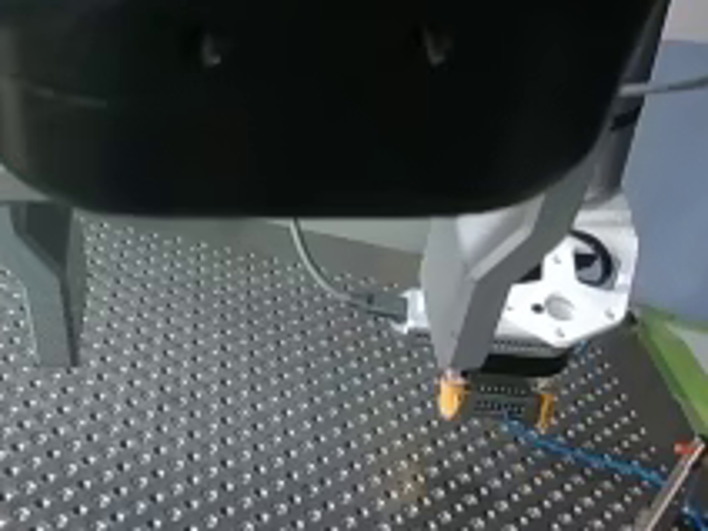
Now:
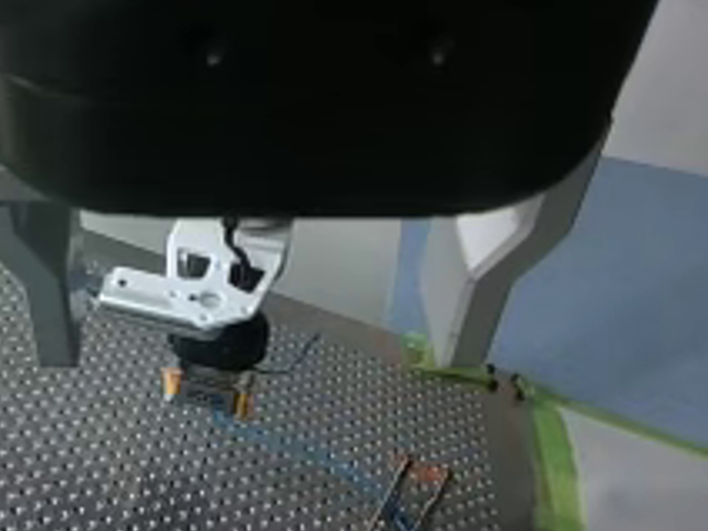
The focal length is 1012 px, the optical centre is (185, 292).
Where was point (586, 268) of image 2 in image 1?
[646, 161]
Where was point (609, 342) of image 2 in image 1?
[692, 242]
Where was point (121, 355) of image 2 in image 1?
[174, 335]
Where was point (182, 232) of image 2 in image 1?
hidden
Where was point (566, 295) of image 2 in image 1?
[632, 194]
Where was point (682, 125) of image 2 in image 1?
out of view
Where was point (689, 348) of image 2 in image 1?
out of view
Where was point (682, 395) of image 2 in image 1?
out of view
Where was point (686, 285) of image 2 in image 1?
out of view
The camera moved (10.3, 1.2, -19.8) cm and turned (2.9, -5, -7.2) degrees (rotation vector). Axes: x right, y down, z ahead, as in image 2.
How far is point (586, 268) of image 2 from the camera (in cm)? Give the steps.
Match in image 1: (646, 161)
Lens distortion: small
Without the rotation = (646, 161) rotated by (-2.9, 5, 7.2) degrees = (765, 275)
Disparity in x = 765 - 586 = 179 px
Pixels from centre = 765 - 185 = 580 px
Depth = (focal length * move right - pixels from centre * move ahead) / disparity = (1012 * 10.3 - 580 * (-19.8)) / 179 = (10423.6 - (-11484)) / 179 = 21907.6 / 179 = 122.4 cm
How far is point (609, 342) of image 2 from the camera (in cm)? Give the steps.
Match in image 1: (692, 242)
Lens distortion: small
Without the rotation = (692, 242) rotated by (-2.9, 5, 7.2) degrees = (807, 365)
Disparity in x = 807 - 609 = 198 px
Pixels from centre = 807 - 185 = 622 px
Depth = (focal length * move right - pixels from centre * move ahead) / disparity = (1012 * 10.3 - 622 * (-19.8)) / 198 = (10423.6 - (-12315.6)) / 198 = 22739.2 / 198 = 114.8 cm
